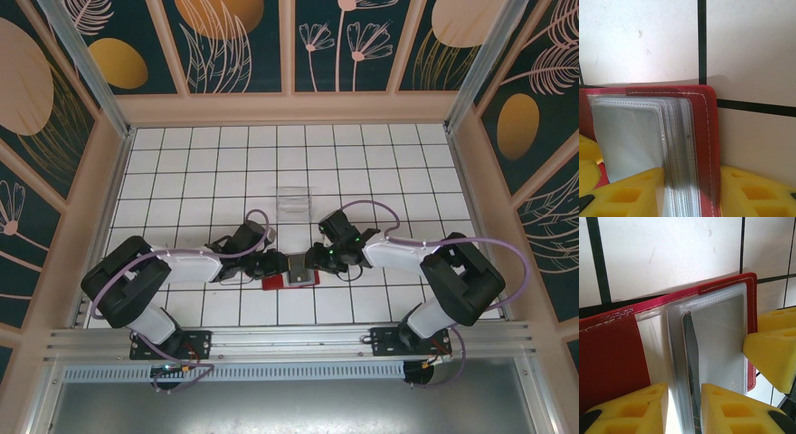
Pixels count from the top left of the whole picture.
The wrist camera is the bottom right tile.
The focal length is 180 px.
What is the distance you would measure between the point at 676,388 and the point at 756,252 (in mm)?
120

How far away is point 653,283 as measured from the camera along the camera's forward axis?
8.3cm

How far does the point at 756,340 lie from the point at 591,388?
98mm

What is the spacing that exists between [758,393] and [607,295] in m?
0.203

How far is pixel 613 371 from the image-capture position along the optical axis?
73 mm

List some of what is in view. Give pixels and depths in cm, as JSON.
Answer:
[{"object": "small red folding card holder", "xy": [593, 352], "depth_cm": 6.6}]

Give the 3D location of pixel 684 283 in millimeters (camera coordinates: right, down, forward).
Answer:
(-1, -22, 97)

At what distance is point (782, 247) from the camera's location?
6.93 inches

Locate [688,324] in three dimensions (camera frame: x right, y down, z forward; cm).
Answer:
(0.0, -0.1, 9.1)

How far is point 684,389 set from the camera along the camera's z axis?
0.100 meters

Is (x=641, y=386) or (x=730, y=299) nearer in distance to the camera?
(x=641, y=386)

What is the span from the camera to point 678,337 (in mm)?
90

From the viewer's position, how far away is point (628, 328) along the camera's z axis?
74 millimetres

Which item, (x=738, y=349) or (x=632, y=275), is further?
(x=738, y=349)

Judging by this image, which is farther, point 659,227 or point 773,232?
point 773,232

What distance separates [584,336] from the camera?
0.207ft

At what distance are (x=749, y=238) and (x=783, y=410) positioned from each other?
28.9 centimetres

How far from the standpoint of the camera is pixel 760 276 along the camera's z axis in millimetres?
156
